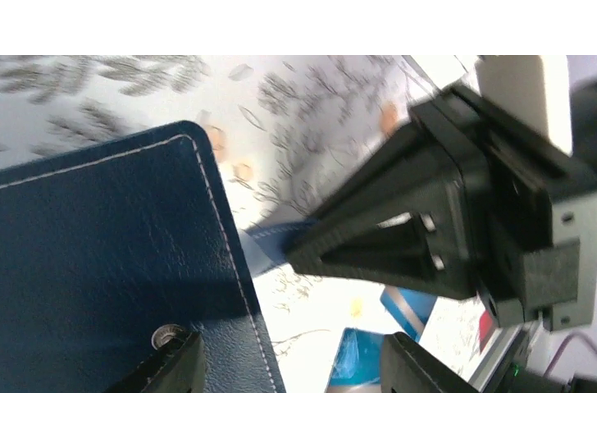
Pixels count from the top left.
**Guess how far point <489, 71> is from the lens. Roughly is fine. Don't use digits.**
thirteen centimetres

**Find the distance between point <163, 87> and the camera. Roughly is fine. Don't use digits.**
twelve centimetres

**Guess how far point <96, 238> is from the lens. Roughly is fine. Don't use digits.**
nine centimetres

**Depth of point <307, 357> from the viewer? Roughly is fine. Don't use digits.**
twenty centimetres

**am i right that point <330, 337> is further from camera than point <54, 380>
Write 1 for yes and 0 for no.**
1

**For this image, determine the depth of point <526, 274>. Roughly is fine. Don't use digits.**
eleven centimetres

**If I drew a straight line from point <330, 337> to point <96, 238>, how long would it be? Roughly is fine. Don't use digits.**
fifteen centimetres

